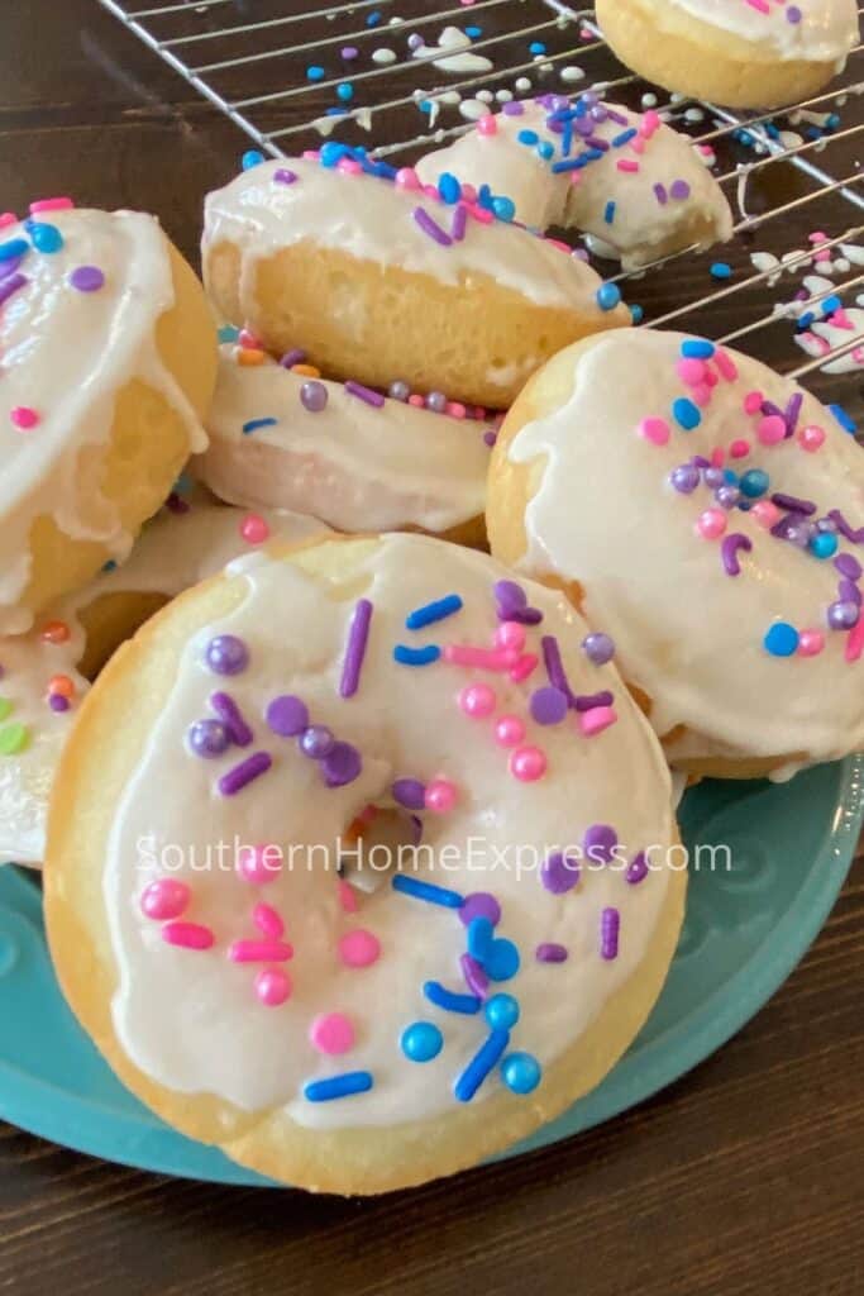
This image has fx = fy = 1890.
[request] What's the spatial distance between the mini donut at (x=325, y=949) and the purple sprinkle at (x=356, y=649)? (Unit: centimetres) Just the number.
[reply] 3.4
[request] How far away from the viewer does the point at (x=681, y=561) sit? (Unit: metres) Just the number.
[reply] 0.241
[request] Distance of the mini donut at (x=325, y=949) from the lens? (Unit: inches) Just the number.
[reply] 8.3
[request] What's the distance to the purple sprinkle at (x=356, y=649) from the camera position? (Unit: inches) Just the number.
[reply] 8.5
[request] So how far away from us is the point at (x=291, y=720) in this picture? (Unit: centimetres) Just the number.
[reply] 21.1
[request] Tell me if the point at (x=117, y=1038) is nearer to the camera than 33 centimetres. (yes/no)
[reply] yes
